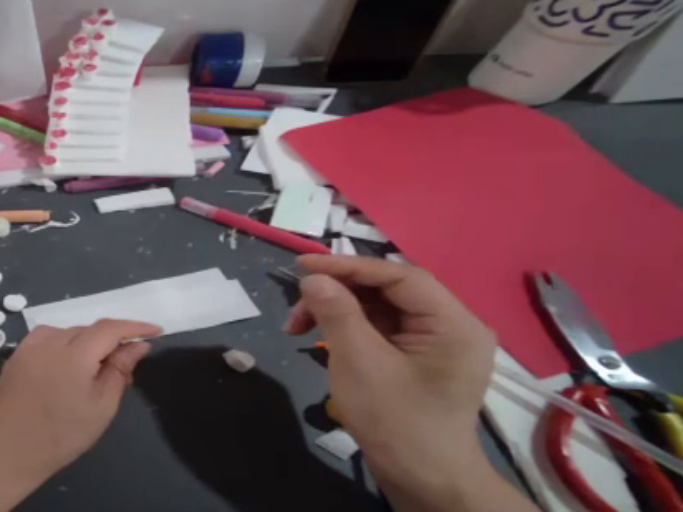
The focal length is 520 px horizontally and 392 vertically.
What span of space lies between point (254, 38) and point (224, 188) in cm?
19.7

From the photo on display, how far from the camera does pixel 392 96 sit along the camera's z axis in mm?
612

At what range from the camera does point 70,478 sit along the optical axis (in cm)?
27.7

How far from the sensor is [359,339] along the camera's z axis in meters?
0.279

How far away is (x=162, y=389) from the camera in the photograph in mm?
338

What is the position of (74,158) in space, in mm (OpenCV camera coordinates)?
(-196, -115, 412)

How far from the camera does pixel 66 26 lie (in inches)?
17.99

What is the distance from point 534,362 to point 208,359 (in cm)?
20.1

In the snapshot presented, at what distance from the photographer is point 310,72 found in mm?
585

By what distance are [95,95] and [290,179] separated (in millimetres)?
187

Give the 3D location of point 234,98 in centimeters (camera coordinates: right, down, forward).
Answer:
(-8.7, -19.5, 53.1)

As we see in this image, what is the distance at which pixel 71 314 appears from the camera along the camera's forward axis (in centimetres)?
34.8

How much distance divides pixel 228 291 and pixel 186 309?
0.038 meters

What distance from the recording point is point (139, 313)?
0.366m

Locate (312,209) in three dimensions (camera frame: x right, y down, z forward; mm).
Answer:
(-19, -48, 470)

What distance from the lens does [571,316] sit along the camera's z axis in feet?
1.545
